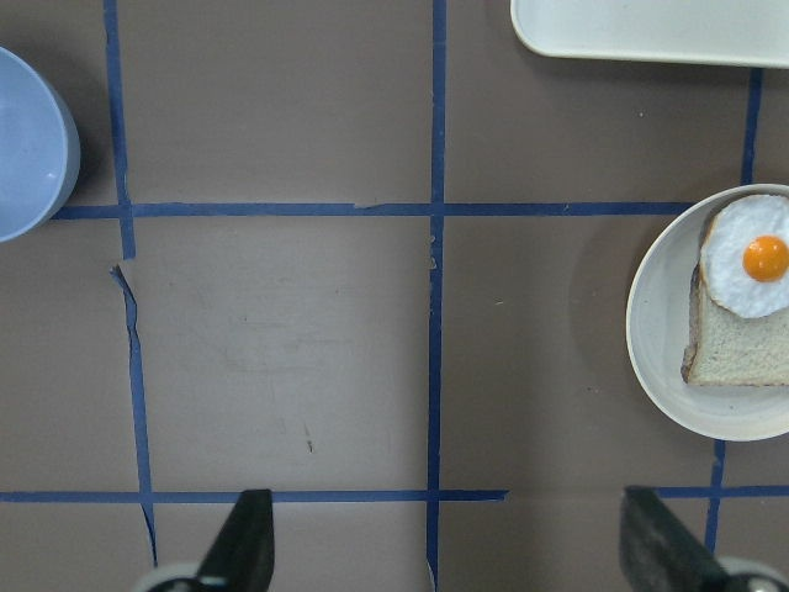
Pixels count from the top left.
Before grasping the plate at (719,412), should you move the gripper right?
yes
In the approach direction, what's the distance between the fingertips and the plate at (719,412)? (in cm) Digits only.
29.9
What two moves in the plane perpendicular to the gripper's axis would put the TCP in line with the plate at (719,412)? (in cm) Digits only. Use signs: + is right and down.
[24.6, 6.9]
